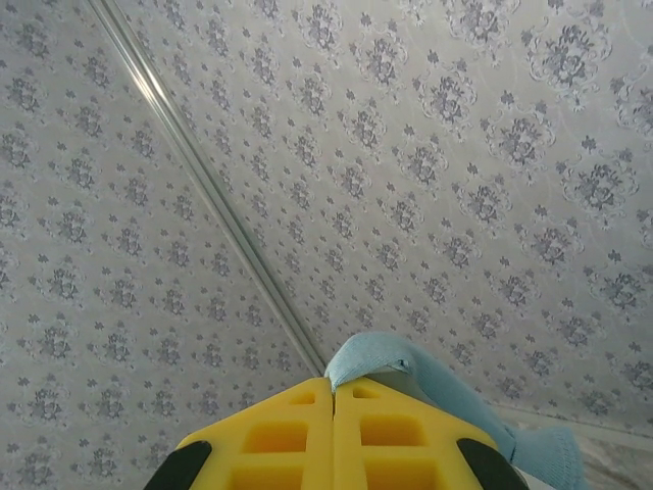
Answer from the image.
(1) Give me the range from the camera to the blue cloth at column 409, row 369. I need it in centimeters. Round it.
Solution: 10 centimeters
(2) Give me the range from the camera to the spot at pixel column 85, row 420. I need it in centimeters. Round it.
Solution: 60 centimeters
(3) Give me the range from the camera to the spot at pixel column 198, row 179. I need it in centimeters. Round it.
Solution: 75 centimeters
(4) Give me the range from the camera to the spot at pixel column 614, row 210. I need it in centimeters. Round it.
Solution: 39 centimeters
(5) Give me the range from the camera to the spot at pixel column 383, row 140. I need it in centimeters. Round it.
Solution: 50 centimeters
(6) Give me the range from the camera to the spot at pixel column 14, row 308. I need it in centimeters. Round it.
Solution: 55 centimeters
